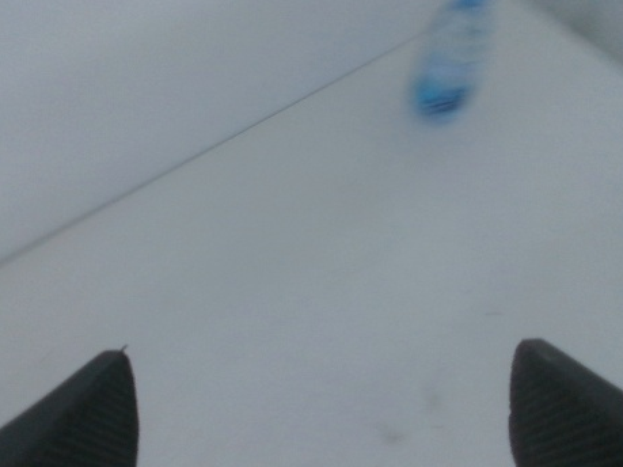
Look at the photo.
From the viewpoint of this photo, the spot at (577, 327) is 57cm away.
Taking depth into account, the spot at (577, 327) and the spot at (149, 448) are 40cm apart.
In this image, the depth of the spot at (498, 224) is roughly 64cm.
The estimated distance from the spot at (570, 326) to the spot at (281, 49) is 40cm.
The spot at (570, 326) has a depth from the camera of 57cm.
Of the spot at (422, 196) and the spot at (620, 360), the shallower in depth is the spot at (620, 360).
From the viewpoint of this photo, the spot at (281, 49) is 66cm away.
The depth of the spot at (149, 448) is 52cm.
